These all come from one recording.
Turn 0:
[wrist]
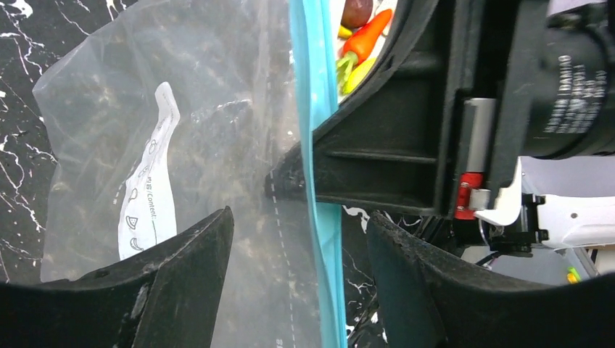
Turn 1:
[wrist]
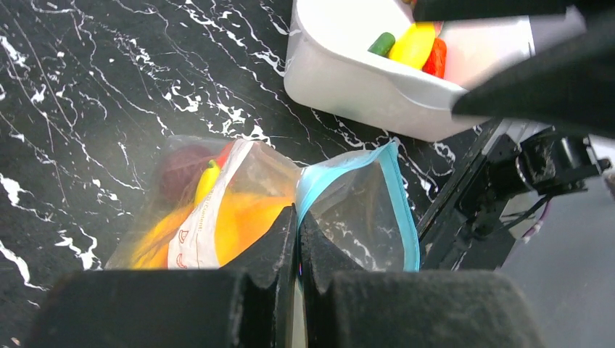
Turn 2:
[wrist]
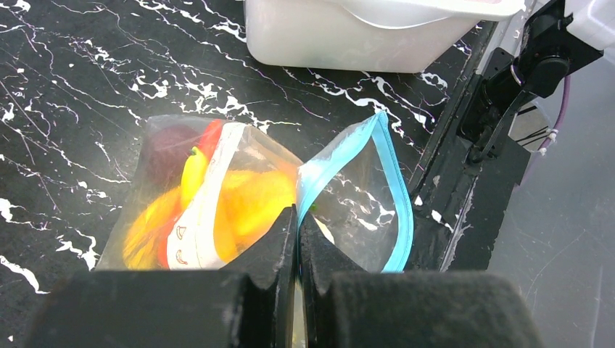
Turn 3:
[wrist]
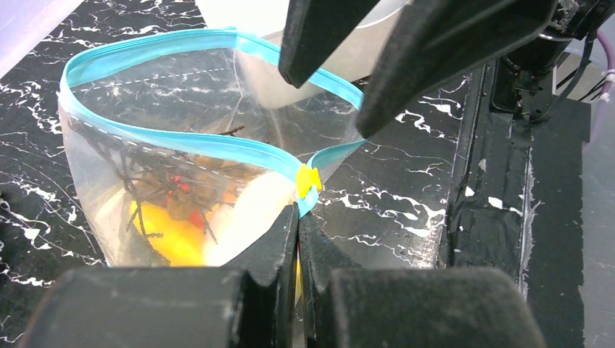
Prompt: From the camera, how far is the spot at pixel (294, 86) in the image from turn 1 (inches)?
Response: Roughly 15.2 in

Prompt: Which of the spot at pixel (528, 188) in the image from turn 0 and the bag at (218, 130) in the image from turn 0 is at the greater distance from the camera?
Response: The spot at pixel (528, 188) in the image from turn 0

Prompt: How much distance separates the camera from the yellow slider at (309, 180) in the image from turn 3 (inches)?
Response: Roughly 5.4 in

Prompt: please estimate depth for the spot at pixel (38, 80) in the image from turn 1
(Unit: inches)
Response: Roughly 12.7 in

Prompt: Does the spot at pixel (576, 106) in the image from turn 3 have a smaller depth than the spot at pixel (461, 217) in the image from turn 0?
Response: No

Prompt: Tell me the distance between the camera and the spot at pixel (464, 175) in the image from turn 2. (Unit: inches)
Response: Roughly 16.7 in

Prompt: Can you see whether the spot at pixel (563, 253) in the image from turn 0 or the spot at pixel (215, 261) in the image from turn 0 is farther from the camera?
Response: The spot at pixel (563, 253) in the image from turn 0

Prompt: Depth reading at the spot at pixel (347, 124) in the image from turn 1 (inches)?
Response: Roughly 17.5 in

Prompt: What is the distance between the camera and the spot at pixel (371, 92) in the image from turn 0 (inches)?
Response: Roughly 5.0 in

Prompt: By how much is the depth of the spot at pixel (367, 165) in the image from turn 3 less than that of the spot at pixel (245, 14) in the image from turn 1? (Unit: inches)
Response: 2.4 in

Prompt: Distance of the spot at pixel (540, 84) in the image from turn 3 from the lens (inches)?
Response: Roughly 16.1 in

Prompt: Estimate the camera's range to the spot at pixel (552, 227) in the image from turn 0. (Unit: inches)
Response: Roughly 15.5 in

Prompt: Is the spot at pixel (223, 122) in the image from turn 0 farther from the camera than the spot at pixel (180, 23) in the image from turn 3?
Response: No

